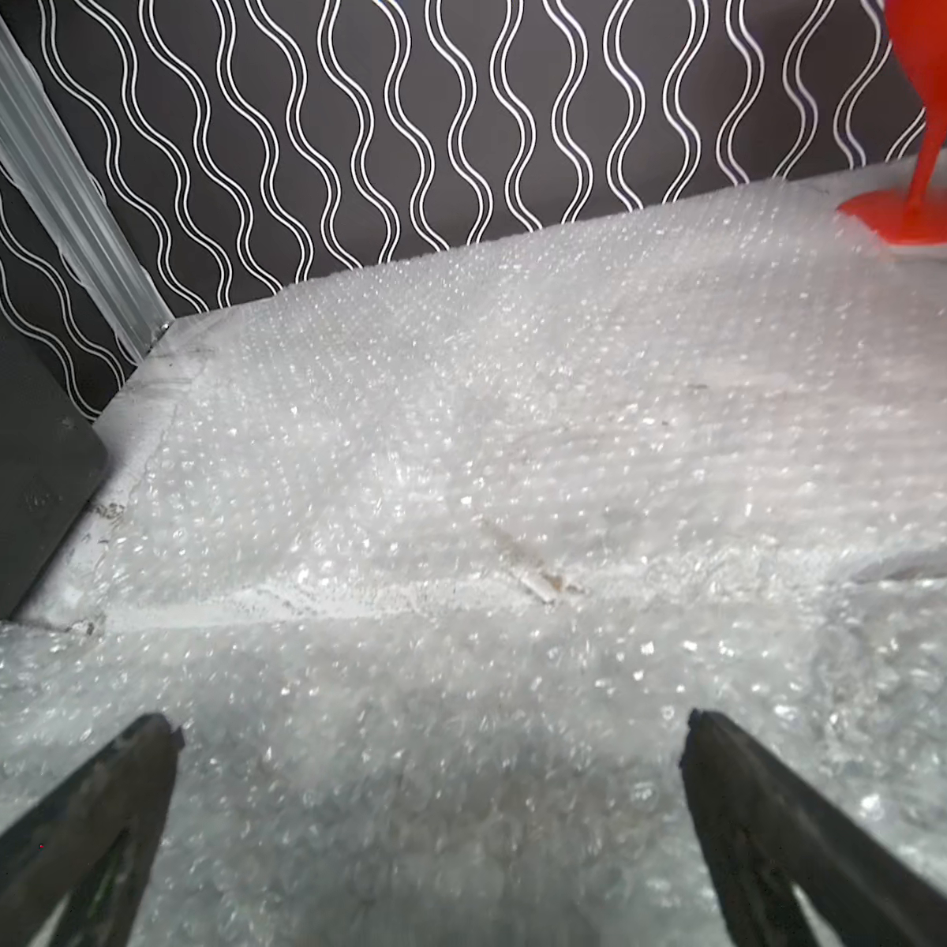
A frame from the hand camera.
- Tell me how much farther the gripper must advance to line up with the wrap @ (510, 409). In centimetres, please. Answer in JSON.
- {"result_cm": 19.0}
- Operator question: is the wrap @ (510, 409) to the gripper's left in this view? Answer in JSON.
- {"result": false}
